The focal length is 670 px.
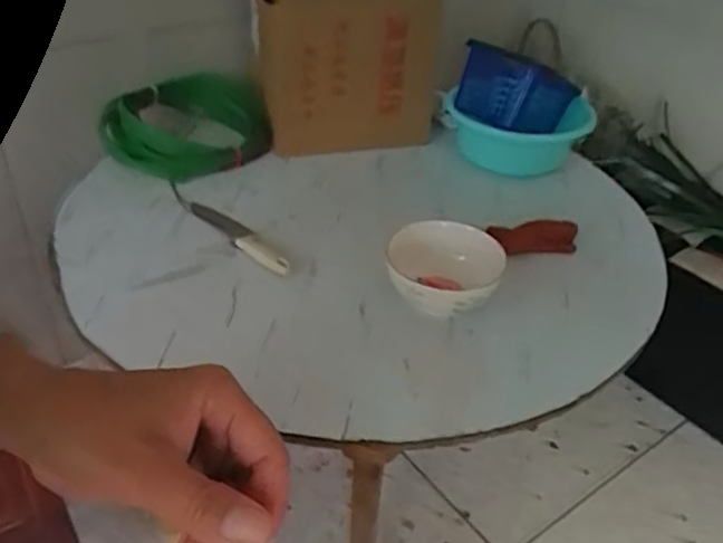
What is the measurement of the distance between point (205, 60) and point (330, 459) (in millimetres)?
964

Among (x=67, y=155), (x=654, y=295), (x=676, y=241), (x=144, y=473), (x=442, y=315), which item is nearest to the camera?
(x=144, y=473)

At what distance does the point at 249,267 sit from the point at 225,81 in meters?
0.596

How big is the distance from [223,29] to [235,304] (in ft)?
2.451

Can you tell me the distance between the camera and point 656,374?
5.705 feet

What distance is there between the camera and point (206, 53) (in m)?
1.529

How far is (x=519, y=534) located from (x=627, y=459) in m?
0.367

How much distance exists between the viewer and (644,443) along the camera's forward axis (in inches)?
65.63

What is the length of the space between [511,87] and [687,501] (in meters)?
1.011

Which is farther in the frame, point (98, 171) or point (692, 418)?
point (692, 418)

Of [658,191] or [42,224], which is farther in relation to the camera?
[658,191]

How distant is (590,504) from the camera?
1500mm

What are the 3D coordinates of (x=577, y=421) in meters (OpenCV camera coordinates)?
(0.539, 0.374, 1.664)

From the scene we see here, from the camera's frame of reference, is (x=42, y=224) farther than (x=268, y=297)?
Yes

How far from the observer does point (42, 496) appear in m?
1.165

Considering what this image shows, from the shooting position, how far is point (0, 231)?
154.6cm

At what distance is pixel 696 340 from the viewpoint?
5.171 feet

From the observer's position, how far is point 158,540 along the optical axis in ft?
4.410

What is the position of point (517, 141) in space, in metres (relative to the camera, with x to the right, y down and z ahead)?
(0.308, -0.257, 1.321)

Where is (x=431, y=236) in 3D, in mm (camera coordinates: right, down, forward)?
(122, -61, 1164)

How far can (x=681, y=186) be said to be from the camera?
1714 millimetres

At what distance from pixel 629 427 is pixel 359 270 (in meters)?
0.992

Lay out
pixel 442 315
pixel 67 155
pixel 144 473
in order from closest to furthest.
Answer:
pixel 144 473 → pixel 442 315 → pixel 67 155
